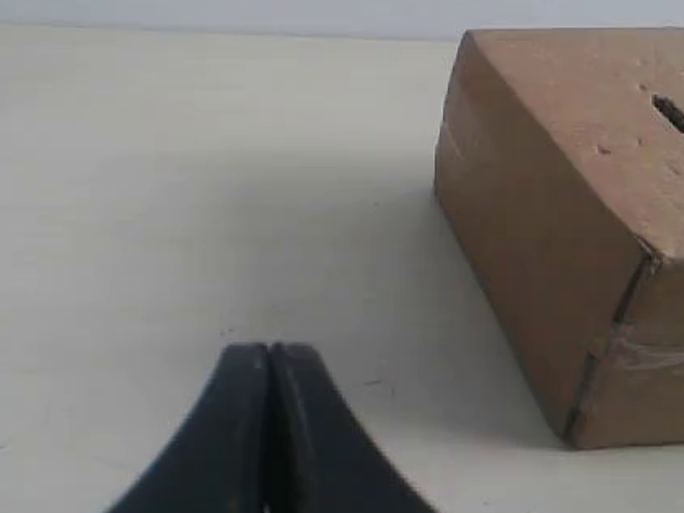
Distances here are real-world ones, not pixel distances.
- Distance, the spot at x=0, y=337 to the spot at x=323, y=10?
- 16 inches
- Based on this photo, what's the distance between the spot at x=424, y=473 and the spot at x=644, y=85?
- 8 inches
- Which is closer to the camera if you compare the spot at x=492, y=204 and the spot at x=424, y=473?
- the spot at x=424, y=473
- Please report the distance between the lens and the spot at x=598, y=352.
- 12 inches
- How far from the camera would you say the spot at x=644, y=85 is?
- 15 inches
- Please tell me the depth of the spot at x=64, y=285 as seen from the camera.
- 15 inches
